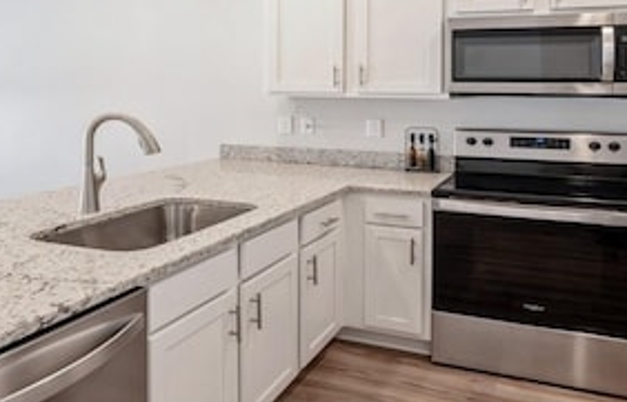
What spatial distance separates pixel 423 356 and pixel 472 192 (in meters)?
0.89

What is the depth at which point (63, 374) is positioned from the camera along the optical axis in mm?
1425

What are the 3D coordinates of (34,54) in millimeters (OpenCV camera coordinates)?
(-2177, -1126, 5889)

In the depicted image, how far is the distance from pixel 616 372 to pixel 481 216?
92 cm

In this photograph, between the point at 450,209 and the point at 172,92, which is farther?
the point at 172,92

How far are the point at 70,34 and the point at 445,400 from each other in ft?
13.2

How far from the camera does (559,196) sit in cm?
349

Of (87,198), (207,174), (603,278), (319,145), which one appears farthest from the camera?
(319,145)

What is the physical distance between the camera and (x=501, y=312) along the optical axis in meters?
3.56

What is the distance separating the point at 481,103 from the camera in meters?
4.26

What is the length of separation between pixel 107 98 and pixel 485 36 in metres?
2.92

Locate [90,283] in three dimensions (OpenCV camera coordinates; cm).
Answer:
(-51, 19, 167)

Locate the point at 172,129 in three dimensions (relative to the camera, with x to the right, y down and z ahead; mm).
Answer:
(-993, -484, 5278)

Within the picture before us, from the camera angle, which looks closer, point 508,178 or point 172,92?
point 508,178

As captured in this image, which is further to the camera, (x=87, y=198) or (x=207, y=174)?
(x=207, y=174)

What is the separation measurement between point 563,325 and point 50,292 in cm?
256

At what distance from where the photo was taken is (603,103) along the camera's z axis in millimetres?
4013

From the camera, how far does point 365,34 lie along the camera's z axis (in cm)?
417

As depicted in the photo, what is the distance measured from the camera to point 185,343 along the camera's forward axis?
6.89 feet

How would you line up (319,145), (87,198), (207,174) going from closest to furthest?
(87,198) → (207,174) → (319,145)

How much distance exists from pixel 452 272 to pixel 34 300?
2.50m

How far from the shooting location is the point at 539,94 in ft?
12.2

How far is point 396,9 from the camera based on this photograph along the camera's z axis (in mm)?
4087
